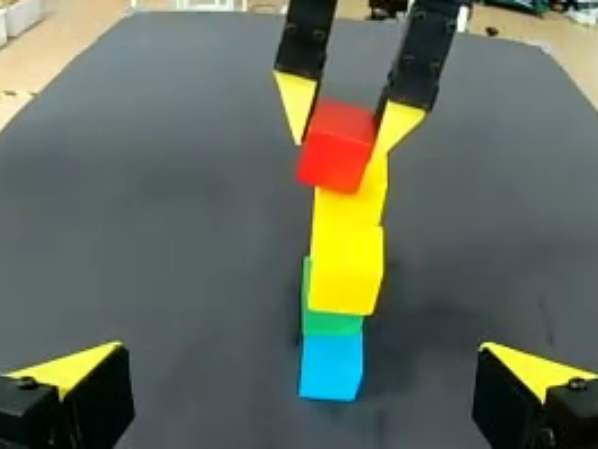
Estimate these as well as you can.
Q1. Hey, how wide's the red cube seen at (x=338, y=141)?
A) 1 cm
B) 3 cm
C) 2 cm
A1. B

Q2. Measure how far the small solid green cube seen at (x=318, y=323) and the red cube seen at (x=338, y=141) are from each other.
A) 9 cm
B) 5 cm
A2. A

